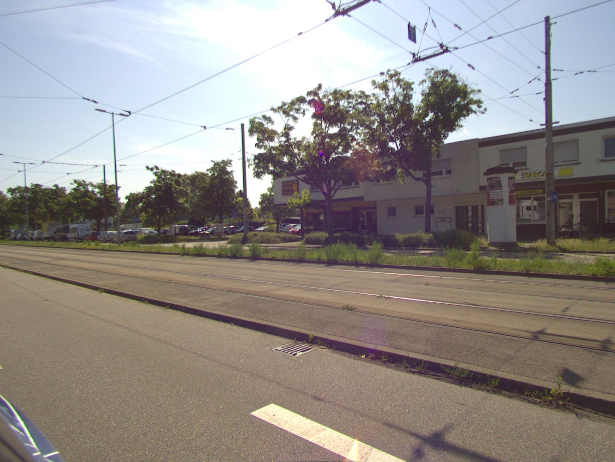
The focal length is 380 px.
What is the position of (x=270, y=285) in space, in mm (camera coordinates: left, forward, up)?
(922, 9803, -1345)

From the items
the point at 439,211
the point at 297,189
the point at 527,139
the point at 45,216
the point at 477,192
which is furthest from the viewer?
the point at 45,216

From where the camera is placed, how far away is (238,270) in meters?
13.8

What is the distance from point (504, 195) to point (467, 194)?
828 cm

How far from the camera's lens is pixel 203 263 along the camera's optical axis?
668 inches

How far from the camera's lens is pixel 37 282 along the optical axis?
42.5 feet

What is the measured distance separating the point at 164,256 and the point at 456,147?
21.2 meters

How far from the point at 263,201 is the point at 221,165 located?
19450 millimetres

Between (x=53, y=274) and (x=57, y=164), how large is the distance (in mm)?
11933

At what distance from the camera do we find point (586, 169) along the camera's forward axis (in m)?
22.4

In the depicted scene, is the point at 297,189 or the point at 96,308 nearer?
the point at 96,308

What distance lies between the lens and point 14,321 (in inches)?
277

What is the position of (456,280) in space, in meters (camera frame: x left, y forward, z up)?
(-3.73, 9.42, -1.20)

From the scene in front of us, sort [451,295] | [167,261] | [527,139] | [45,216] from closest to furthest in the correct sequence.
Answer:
[451,295] → [167,261] → [527,139] → [45,216]

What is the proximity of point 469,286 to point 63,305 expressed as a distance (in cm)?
895

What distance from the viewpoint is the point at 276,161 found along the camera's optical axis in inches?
1003

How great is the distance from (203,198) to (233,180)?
4.41 m

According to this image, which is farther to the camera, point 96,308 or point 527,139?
point 527,139

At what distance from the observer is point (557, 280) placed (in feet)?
28.6

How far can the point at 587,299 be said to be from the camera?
6.67 meters

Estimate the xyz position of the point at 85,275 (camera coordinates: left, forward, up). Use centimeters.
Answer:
(794, 1410, -154)

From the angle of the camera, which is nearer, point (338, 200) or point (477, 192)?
point (477, 192)

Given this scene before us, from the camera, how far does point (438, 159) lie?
28817 millimetres
